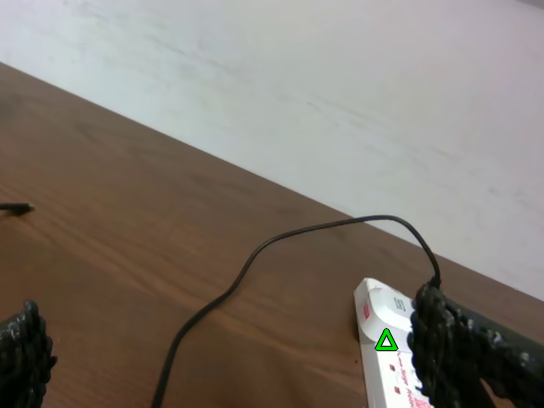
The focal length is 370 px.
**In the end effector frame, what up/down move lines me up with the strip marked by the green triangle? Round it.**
0.18 m down

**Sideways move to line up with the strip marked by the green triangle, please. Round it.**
0.15 m to the right

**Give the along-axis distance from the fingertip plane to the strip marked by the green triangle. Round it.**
0.18 m

